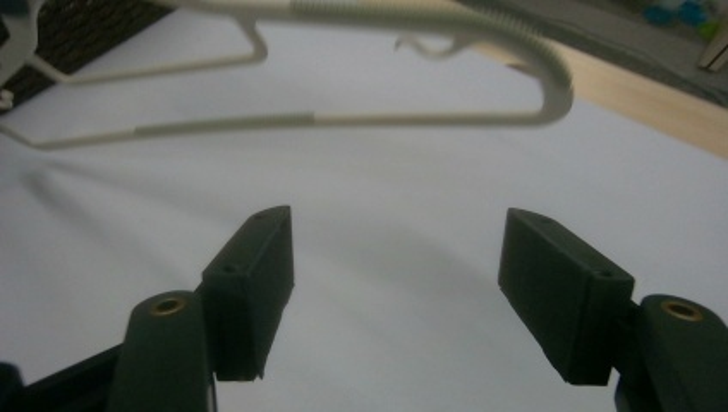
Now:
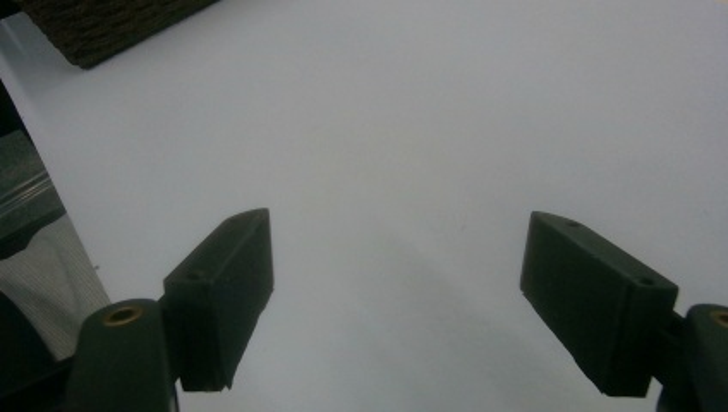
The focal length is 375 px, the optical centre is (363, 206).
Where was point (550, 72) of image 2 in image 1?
[376, 152]
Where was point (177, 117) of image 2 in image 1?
[24, 215]
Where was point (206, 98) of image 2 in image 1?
[56, 191]
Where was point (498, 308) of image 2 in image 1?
[310, 388]
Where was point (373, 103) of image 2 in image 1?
[220, 191]
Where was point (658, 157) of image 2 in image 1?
[449, 233]
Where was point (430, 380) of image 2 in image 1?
out of view
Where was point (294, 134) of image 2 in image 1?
[144, 229]
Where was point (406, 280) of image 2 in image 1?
hidden
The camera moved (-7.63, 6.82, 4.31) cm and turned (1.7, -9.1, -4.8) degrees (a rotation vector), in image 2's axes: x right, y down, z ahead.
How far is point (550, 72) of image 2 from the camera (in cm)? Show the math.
Same point in image 1: (376, 152)
Lens distortion: small
With the camera's turn undone = (376, 152) rotated by (-1.7, 9.1, 4.8) degrees = (440, 166)
Disparity in x = 440 − 550 = -110 px
Pixels from centre = 440 − 363 = 77 px
Depth = (focal length × move right − pixels from centre × move ahead) ÷ disparity = (375 × (-7.63) − 77 × 4.31) ÷ (-110) = (-2861.25 − 331.87) ÷ (-110) = -3193.12 ÷ (-110) = 29.0 cm
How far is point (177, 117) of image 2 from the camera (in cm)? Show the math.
Same point in image 1: (24, 215)
Lens distortion: small
With the camera's turn undone = (24, 215) rotated by (-1.7, 9.1, 4.8) degrees = (119, 202)
Disparity in y = 202 − 117 = 85 px
Pixels from centre = 202 − 206 = -4 px
Depth = (focal length × move down − pixels from centre × move ahead) ÷ disparity = (375 × 6.82 − (-4) × 4.31) ÷ 85 = (2557.5 − (-17.24)) ÷ 85 = 2574.74 ÷ 85 = 30.3 cm
